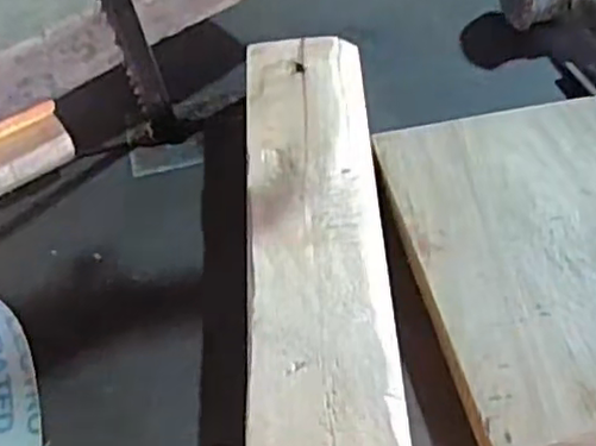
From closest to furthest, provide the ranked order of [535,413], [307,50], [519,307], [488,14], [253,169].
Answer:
1. [535,413]
2. [519,307]
3. [253,169]
4. [307,50]
5. [488,14]

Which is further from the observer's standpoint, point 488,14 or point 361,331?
point 488,14

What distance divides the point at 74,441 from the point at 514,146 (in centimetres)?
28.6

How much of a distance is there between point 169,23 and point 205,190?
0.106m

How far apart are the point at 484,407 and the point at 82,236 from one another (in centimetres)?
25.7

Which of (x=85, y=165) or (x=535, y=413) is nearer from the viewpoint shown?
(x=535, y=413)

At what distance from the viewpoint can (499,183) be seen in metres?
0.428

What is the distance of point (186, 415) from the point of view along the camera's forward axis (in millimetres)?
381

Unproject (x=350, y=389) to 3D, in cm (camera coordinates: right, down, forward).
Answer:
(2.4, 7.5, 34.2)

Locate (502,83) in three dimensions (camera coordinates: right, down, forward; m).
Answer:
(0.137, -0.092, 0.511)

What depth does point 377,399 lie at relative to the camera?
1.109 ft

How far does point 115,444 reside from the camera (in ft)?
1.218

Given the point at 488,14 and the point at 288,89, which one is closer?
the point at 288,89

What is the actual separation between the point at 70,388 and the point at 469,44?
0.348 meters

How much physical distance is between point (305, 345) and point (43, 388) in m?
0.135

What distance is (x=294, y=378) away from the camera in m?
0.348

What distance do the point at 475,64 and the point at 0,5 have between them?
30.0 cm

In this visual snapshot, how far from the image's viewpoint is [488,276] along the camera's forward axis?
1.273ft

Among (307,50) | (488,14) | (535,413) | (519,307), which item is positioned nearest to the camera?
(535,413)

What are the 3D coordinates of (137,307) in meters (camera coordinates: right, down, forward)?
(-0.087, 0.046, 0.421)

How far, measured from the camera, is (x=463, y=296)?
1.248 feet

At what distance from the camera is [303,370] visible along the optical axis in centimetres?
35.0

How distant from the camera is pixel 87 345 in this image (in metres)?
0.400
